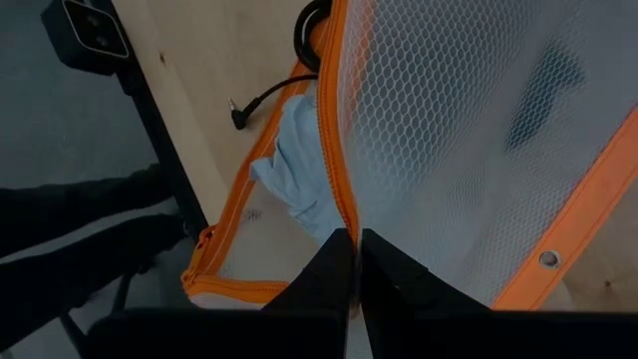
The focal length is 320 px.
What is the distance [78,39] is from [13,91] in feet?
5.116

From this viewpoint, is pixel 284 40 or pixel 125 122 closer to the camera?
pixel 284 40

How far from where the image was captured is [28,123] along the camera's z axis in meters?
1.322

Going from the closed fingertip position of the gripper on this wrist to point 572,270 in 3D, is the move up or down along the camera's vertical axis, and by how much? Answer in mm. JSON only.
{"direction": "down", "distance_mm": 45}

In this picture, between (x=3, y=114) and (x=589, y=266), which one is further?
(x=3, y=114)

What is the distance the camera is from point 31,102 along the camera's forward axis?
1308 mm

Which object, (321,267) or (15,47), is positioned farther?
(15,47)

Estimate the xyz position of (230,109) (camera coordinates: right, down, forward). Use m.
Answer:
(-0.077, -0.061, 0.273)

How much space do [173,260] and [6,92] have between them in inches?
39.34

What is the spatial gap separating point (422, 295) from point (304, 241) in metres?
0.216

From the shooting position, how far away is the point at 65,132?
4.221ft

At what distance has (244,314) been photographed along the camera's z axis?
0.035 metres

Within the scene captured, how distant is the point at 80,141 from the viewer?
4.182ft

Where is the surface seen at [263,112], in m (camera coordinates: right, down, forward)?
(-0.048, -0.057, 0.266)

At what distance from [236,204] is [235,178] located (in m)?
0.023

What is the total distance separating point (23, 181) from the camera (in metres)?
1.365

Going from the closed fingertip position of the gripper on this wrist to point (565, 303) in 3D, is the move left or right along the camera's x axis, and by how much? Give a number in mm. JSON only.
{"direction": "right", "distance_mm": 166}

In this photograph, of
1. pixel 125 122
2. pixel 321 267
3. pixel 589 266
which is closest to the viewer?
pixel 321 267

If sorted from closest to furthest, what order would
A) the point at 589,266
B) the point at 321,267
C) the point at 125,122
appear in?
1. the point at 321,267
2. the point at 589,266
3. the point at 125,122

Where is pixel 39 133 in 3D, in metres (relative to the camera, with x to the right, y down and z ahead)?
(-1.164, -0.198, 1.315)

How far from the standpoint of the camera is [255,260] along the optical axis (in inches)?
11.15

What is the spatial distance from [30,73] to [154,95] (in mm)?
1480

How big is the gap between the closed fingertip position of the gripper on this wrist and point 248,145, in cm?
18.6

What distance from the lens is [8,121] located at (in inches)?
52.85

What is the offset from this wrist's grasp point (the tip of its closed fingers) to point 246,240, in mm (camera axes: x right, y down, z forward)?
(-76, 34, 174)

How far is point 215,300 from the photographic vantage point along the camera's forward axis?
258 mm

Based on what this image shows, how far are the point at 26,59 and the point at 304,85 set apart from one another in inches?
63.87
